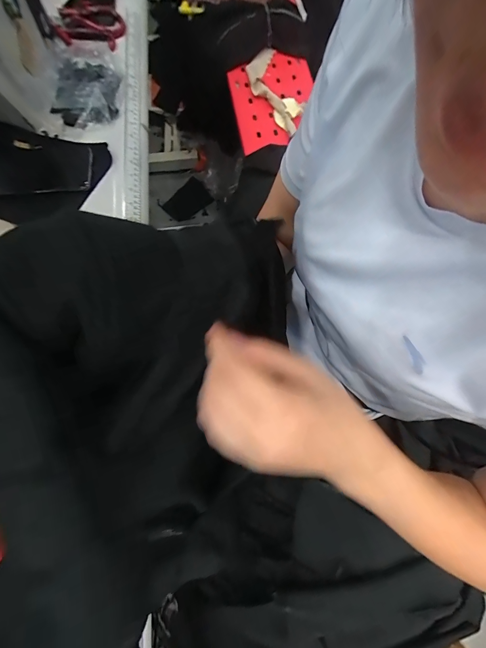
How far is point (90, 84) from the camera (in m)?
0.390
